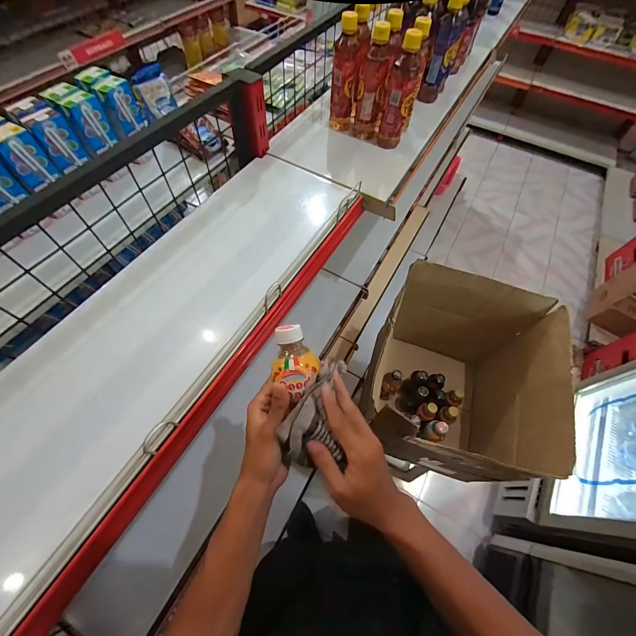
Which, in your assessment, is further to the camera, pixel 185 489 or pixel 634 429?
pixel 634 429

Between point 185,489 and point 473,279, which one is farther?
point 473,279

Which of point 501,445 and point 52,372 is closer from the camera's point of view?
point 52,372

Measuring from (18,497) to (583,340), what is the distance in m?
2.20

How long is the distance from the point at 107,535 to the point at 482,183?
264.7 cm

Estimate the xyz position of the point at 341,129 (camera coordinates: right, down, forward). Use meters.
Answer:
(0.056, -0.454, 0.732)

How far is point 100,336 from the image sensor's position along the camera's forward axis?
43.6 cm

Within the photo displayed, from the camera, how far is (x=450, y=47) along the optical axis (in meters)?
0.71

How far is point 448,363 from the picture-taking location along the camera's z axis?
107.3 cm

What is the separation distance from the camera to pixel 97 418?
39.4cm

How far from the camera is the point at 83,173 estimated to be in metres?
0.41

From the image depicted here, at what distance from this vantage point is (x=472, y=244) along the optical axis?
6.194 ft

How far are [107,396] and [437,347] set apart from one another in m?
0.95

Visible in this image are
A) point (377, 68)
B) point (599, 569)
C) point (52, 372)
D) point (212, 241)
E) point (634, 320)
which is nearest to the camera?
point (52, 372)

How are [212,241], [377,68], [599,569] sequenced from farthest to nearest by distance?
[599,569] > [377,68] > [212,241]

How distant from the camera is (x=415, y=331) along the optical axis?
104.5 centimetres

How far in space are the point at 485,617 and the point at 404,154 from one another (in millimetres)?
781

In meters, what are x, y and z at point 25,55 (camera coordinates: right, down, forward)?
(-1.329, -1.193, 1.379)

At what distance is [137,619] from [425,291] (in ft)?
3.03

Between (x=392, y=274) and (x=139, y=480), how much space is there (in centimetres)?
120.7

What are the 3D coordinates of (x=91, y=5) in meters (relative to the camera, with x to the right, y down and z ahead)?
(-1.068, -1.471, 1.426)

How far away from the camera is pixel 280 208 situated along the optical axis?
0.60 metres

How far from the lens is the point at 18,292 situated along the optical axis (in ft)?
1.58
